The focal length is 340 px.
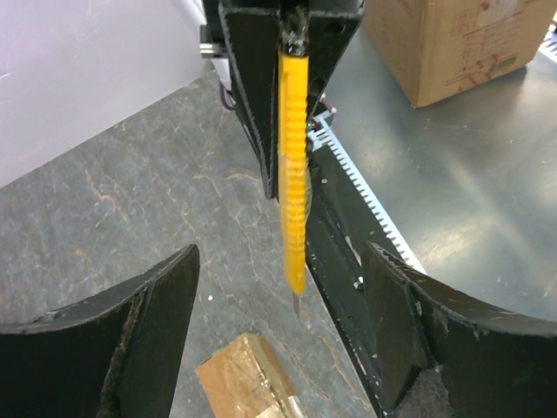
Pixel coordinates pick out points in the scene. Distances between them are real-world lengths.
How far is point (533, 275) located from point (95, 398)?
1.543 ft

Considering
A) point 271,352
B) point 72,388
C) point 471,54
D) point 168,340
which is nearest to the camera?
point 72,388

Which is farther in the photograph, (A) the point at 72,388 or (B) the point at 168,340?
(B) the point at 168,340

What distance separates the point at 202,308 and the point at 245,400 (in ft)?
0.553

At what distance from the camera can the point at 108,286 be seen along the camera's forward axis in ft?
1.855

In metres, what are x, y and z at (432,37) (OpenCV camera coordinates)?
(0.186, -0.217, 0.424)

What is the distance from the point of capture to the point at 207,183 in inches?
23.63

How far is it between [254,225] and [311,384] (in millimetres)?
239

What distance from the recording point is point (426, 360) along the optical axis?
0.276ft

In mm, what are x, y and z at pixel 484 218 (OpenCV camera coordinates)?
(263, 10, 443)

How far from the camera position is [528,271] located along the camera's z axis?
403mm

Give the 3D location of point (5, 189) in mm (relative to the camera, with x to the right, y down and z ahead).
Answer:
(-620, -46, 753)

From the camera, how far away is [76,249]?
620 mm

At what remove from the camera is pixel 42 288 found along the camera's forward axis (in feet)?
1.979

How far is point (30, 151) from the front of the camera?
2.453 ft

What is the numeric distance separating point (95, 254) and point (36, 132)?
33.3cm

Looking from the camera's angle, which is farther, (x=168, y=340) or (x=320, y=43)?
(x=320, y=43)

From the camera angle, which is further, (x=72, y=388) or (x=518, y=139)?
(x=518, y=139)

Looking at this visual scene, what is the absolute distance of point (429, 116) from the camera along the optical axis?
1.737 ft

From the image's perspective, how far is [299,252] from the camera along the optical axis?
0.159 m

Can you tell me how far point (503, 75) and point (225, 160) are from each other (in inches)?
18.41

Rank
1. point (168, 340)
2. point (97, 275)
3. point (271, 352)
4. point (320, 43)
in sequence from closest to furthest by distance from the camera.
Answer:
point (168, 340), point (320, 43), point (271, 352), point (97, 275)

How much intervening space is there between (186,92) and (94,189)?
273mm
